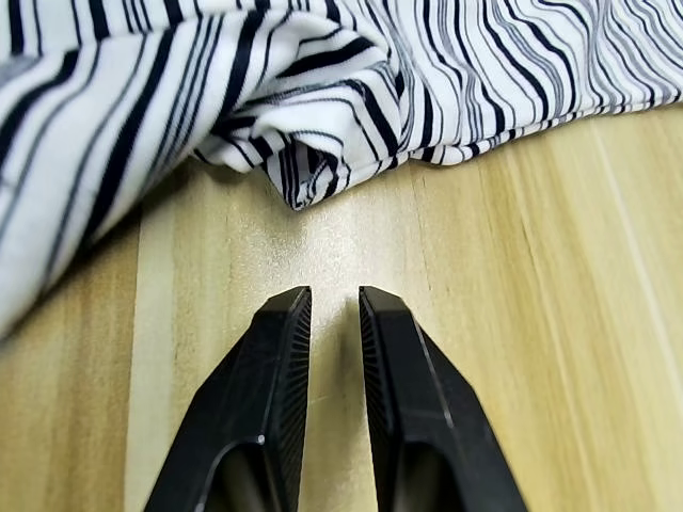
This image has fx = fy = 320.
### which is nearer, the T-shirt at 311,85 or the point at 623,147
the T-shirt at 311,85

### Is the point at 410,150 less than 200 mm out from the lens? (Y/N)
Y

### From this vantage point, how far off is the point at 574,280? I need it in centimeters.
14.7 cm

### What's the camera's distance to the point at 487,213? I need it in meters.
0.146 m

